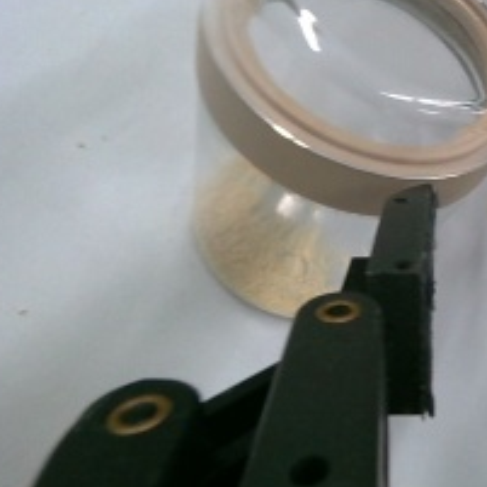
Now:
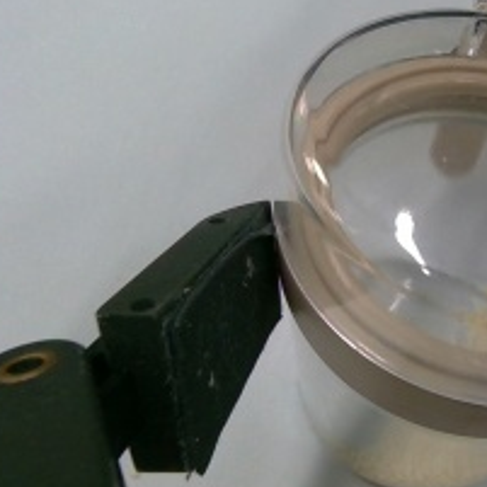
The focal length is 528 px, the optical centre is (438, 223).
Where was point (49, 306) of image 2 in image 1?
[20, 14]
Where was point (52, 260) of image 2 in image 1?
out of view
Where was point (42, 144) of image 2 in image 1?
out of view
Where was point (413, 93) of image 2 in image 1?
out of view
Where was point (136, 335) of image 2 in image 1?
on the gripper
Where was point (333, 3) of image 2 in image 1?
out of view
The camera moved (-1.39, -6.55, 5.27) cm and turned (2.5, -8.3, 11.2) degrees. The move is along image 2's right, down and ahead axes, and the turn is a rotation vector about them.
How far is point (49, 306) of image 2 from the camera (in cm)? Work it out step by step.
In image 1: (20, 14)
Lens distortion: too large to triangulate
Estimated depth ≈ 16.4 cm
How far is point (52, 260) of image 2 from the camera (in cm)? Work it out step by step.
In image 1: out of view, so can't triangulate
Estimated depth ≈ 17.2 cm
